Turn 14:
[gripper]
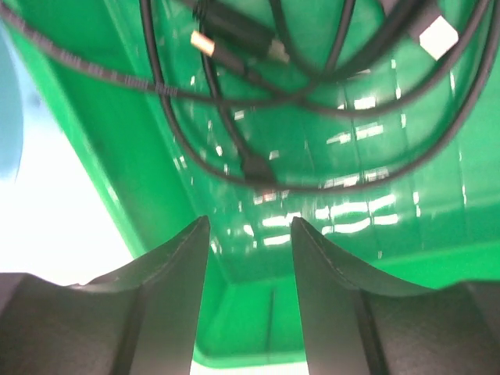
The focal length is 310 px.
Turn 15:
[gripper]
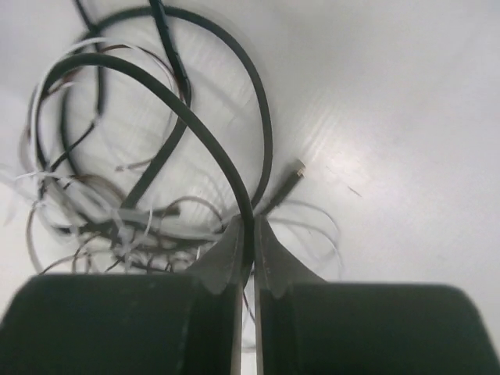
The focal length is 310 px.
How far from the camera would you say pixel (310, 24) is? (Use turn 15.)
0.18 m
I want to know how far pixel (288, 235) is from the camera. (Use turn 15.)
0.22 m
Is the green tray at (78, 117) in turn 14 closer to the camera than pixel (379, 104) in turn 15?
yes
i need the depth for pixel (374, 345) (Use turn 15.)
0.03 m
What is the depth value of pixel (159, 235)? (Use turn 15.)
0.23 m
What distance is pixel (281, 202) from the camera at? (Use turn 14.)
0.20 m
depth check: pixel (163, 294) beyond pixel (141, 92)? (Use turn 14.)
no
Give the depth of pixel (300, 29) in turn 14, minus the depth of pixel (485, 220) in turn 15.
-0.05 m
